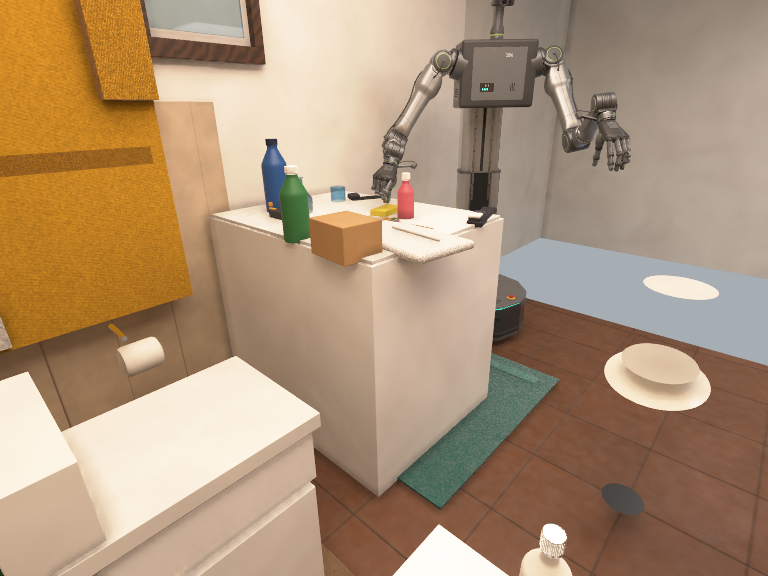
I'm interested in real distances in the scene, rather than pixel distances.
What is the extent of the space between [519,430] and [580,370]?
0.625 meters

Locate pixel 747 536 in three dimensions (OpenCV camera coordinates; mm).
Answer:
(1144, 782, 1342)

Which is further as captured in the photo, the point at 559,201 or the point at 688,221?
the point at 559,201

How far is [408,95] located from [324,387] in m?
1.779

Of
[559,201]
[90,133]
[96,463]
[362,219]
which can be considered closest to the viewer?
[96,463]

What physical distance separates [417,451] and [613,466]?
0.742 meters

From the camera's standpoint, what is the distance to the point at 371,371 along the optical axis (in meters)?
1.311

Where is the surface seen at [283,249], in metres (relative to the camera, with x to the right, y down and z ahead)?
(-0.342, -0.131, 1.450)

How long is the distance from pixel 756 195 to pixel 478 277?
9.810ft

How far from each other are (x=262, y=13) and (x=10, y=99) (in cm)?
98.1

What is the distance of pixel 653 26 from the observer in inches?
131.55

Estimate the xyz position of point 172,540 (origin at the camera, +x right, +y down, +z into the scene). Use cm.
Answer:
(-39.4, 47.0, 79.4)

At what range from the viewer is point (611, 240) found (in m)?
4.008

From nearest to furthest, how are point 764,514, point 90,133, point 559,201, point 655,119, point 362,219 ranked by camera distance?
point 362,219, point 90,133, point 764,514, point 655,119, point 559,201

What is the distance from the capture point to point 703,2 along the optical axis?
3108 mm

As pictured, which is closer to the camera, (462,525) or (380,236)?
(380,236)

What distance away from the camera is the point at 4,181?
3.904 ft

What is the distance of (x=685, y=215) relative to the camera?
3558mm

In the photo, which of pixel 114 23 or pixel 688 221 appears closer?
pixel 114 23

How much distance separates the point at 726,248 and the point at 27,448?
435.9 centimetres

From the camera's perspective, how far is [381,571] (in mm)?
1259

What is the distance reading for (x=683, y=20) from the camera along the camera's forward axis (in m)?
3.211

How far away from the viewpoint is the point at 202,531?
84.0 centimetres
